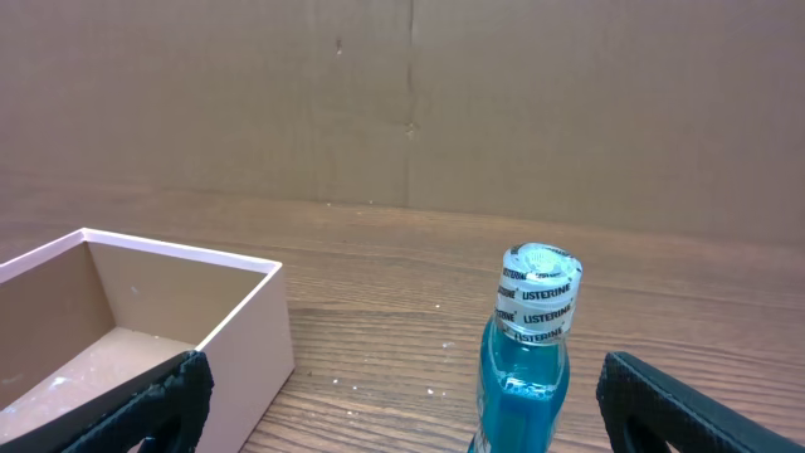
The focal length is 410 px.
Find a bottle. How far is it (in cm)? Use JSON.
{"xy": [523, 366], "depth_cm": 16.2}
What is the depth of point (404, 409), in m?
0.305
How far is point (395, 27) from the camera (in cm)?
53.0
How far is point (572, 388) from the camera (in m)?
0.325
